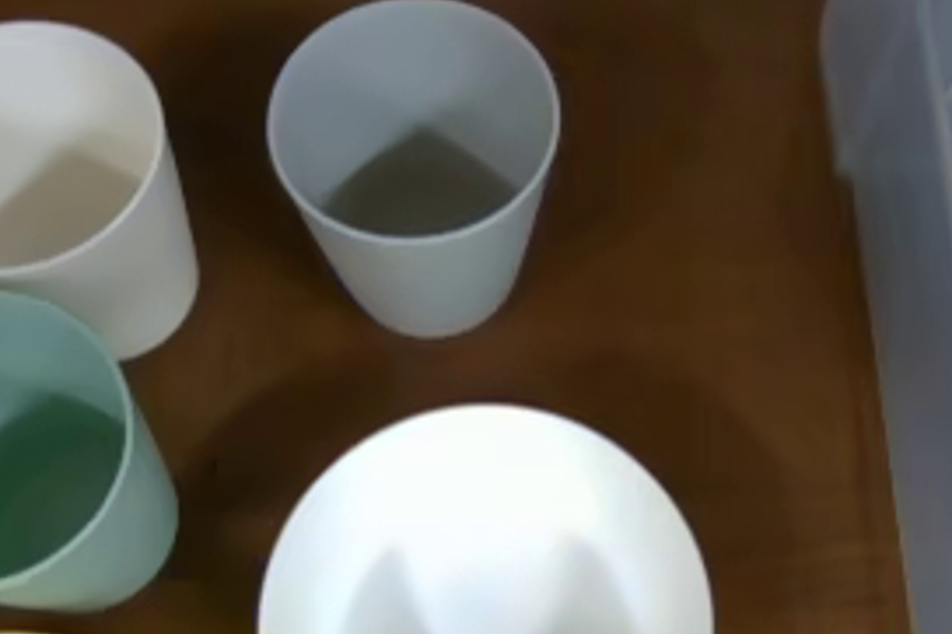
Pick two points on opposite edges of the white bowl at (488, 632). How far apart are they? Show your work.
Real span ≈ 12.2 cm
Opposite edges: (260, 632), (712, 632)
Span in pixels = 712 - 260 = 452 px
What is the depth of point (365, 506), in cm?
32.7
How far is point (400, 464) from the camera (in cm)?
32.3
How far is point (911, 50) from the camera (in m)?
0.292
